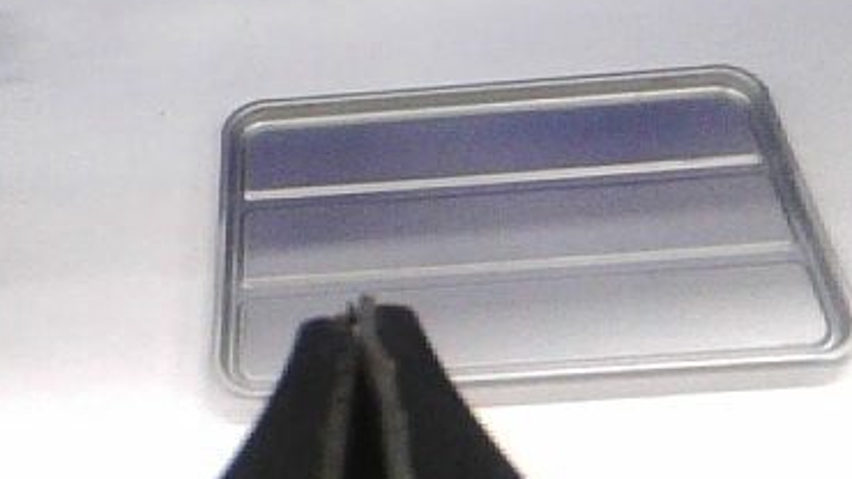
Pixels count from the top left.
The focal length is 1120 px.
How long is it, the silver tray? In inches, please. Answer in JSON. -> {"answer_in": 9.2}
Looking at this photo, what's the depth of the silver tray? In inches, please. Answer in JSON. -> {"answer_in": 17.8}
